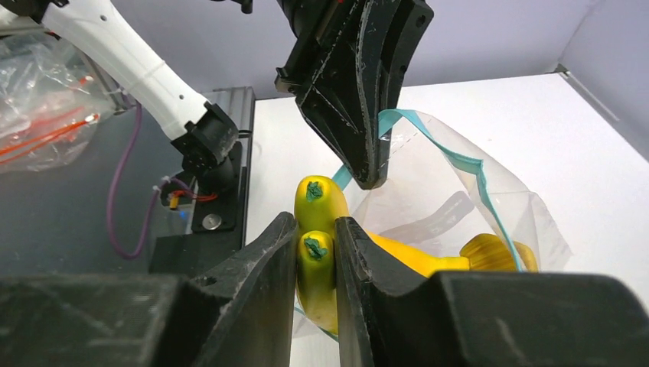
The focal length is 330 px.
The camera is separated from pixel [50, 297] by 3.2 centimetres.
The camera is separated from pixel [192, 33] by 67.4 centimetres.
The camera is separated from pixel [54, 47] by 75.8 centimetres.
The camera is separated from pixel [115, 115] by 73.3 centimetres.
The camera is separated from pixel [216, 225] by 52.2 centimetres.
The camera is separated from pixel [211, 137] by 47.2 centimetres.
